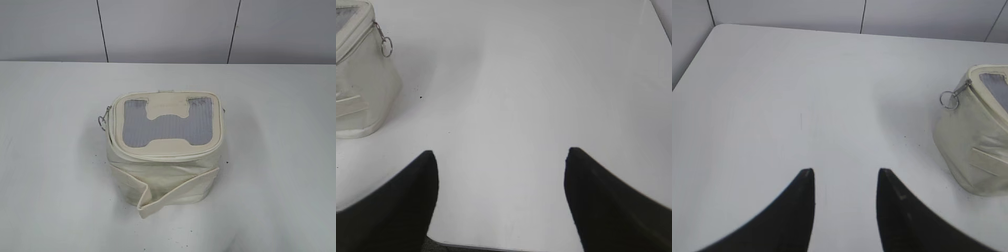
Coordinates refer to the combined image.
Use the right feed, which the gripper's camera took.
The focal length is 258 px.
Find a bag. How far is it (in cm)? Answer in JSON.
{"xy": [977, 142], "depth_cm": 35.0}
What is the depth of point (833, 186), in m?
0.383
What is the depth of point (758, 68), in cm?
55.1
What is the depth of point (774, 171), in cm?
39.0
